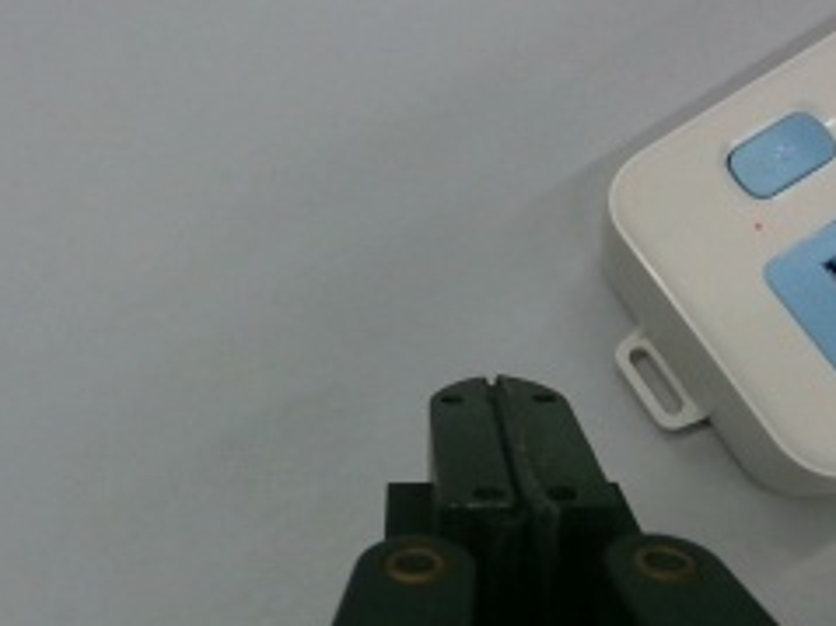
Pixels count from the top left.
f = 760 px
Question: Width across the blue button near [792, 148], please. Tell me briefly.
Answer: Maybe 11 mm.

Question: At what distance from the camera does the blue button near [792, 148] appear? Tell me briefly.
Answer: It's about 138 mm away.

